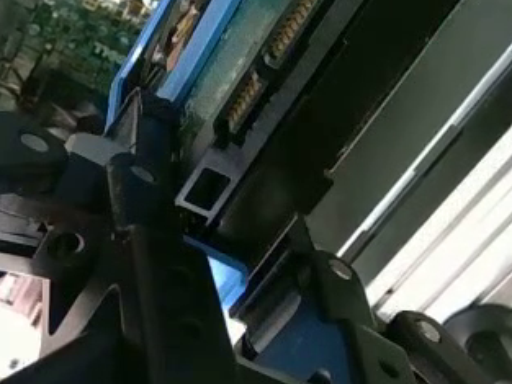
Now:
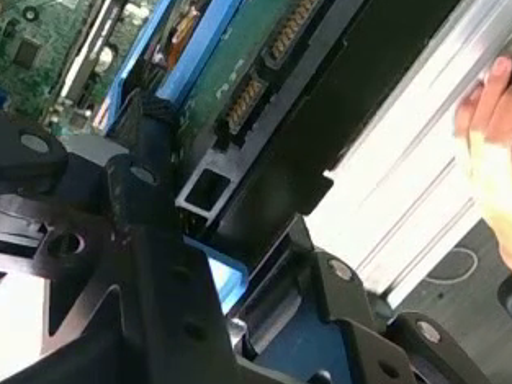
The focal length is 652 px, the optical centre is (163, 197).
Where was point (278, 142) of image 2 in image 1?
moved
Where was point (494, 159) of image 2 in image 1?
out of view
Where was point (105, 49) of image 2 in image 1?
hidden
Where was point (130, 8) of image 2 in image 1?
hidden
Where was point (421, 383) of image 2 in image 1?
on the gripper
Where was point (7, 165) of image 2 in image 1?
on the gripper
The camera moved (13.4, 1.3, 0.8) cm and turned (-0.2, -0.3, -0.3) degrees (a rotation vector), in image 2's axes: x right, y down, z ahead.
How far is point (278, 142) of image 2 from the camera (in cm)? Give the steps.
Match in image 1: it moved, so can't triangulate
Depth ≈ 12.2 cm
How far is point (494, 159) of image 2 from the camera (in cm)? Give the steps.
Match in image 1: out of view, so can't triangulate
Depth ≈ 45.7 cm
